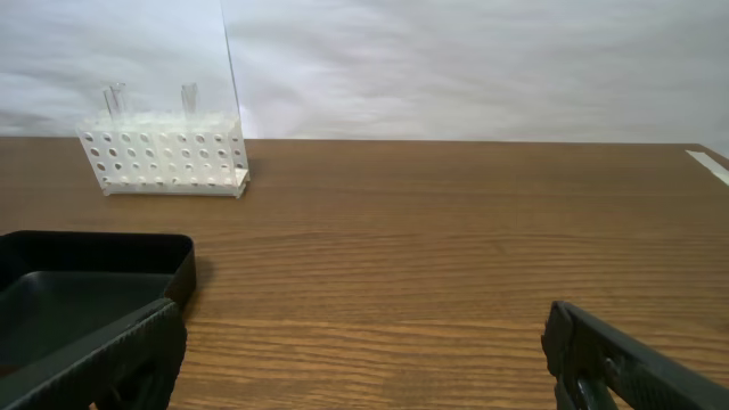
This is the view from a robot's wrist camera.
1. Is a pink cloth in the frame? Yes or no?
no
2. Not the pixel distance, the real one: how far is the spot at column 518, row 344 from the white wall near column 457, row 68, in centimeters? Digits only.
41.8
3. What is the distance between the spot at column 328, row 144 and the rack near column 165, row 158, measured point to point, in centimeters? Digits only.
24.9
